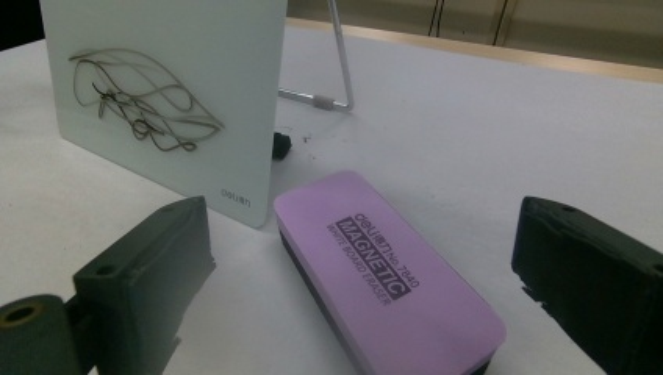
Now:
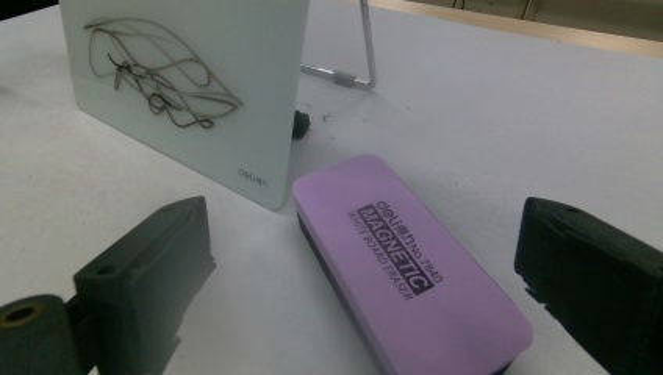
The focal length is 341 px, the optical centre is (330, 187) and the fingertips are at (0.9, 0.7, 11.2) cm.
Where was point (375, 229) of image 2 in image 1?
[354, 240]
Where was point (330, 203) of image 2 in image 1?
[310, 217]
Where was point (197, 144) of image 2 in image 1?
[181, 167]
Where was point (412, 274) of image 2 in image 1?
[389, 280]
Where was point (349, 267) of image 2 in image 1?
[329, 277]
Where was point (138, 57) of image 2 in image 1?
[122, 85]
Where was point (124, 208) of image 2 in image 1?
[106, 232]
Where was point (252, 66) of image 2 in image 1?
[232, 89]
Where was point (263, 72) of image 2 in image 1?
[243, 95]
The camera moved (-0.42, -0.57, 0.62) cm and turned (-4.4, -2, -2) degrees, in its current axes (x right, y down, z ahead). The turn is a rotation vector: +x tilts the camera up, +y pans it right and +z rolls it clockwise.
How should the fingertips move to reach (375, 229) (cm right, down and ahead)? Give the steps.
Same point in image 1: (354, 240)
Lens distortion: small
Without the rotation = (354, 240) rotated by (4.4, 2, 2) degrees = (364, 215)
Shift in y = 215 − 229 = -14 px
Pixels from centre = 215 − 187 = 28 px
Depth = (focal length × move down − pixels from centre × move ahead) ÷ shift = (341 × (-0.57) − 28 × 0.62) ÷ (-14) = (-194.37 − 17.36) ÷ (-14) = -211.73 ÷ (-14) = 15.1 cm
Right of the camera = (x − centre x) × depth ÷ focal length = (375 − 330) × 15.1 ÷ 341 = 2.0 cm
Down from the camera = (y − centre y) × depth ÷ focal length = (229 − 187) × 15.1 ÷ 341 = 1.9 cm
From the fingertips = (right, down, depth) − fingertips = (2.0, 1.9, 15.1) − (0.9, 0.7, 11.2) = (1.1, 1.2, 3.9) cm
Between the fingers? no
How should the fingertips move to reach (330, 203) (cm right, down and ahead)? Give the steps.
Same point in image 1: (310, 217)
Lens distortion: small
Without the rotation = (310, 217) rotated by (4.4, 2, 2) degrees = (321, 190)
Shift in y = 190 − 203 = -13 px
Pixels from centre = 190 − 187 = 3 px
Depth = (focal length × move down − pixels from centre × move ahead) ÷ shift = (341 × (-0.57) − 3 × 0.62) ÷ (-13) = (-194.37 − 1.86) ÷ (-13) = -196.23 ÷ (-13) = 15.1 cm
Right of the camera = (x − centre x) × depth ÷ focal length = (330 − 330) × 15.1 ÷ 341 = 0.0 cm
Down from the camera = (y − centre y) × depth ÷ focal length = (203 − 187) × 15.1 ÷ 341 = 0.7 cm
From the fingertips = (right, down, depth) − fingertips = (0.0, 0.7, 15.1) − (0.9, 0.7, 11.2) = (-0.9, 0.0, 3.9) cm
Between the fingers? no
